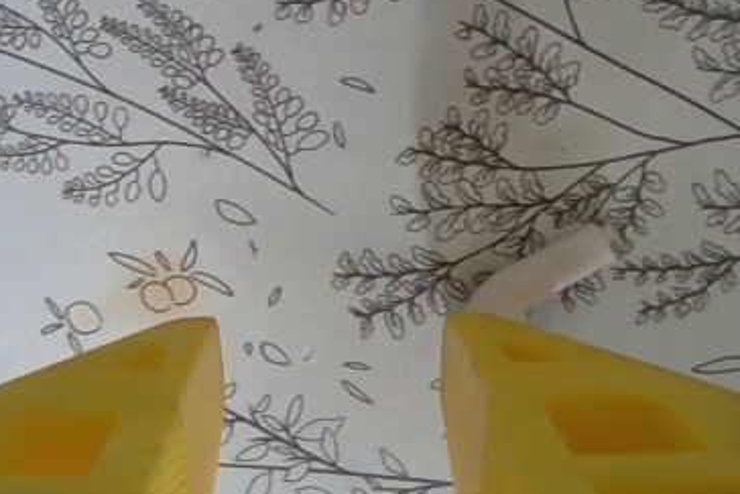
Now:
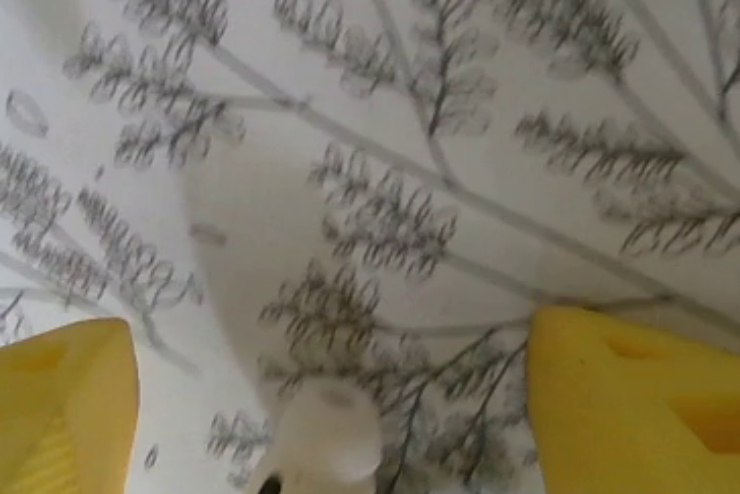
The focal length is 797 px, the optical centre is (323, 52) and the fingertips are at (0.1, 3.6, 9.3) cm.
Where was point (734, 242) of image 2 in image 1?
out of view
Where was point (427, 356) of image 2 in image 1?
[543, 189]
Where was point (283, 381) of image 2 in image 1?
[412, 216]
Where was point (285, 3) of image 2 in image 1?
out of view
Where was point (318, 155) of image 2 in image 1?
[466, 15]
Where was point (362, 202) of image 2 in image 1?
[500, 56]
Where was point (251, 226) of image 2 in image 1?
[398, 77]
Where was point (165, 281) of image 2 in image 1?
[309, 131]
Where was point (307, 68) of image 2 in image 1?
out of view
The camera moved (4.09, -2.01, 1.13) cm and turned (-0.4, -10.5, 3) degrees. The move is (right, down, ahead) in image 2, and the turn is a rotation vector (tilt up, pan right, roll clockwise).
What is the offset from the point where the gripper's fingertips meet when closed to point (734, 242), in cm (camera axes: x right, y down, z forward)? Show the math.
In image 1: out of view, so can't triangulate
Depth by eye ≈ 8.6 cm
Right of the camera = (x - centre x) * depth / focal length = (734 - 323) * 8.6 / 797 = 4.4 cm
Down from the camera = (y - centre y) * depth / focal length = (242 - 52) * 8.6 / 797 = 2.1 cm
From the fingertips = (right, down, depth) - fingertips = (4.4, 2.1, 8.6) - (0.1, 3.6, 9.3) = (4.3, -1.5, -0.7) cm
Between the fingers? maybe
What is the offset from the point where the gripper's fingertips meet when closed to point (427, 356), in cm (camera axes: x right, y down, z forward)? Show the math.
In image 1: (543, 189)
Lens distortion: small
Without the rotation = (543, 189) rotated by (0.4, 10.5, -3) degrees = (718, 176)
Disparity in x = 718 - 427 = 291 px
Pixels from centre = 718 - 323 = 395 px
Depth = (focal length * move right - pixels from centre * move ahead) / disparity = (797 * 4.09 - 395 * 1.13) / 291 = (3259.73 - 446.35) / 291 = 2813.38 / 291 = 9.7 cm
Right of the camera = (x - centre x) * depth / focal length = (427 - 323) * 9.7 / 797 = 1.3 cm
Down from the camera = (y - centre y) * depth / focal length = (356 - 52) * 9.7 / 797 = 3.7 cm
From the fingertips = (right, down, depth) - fingertips = (1.3, 3.7, 9.7) - (0.1, 3.6, 9.3) = (1.2, 0.1, 0.4) cm
Between the fingers? yes
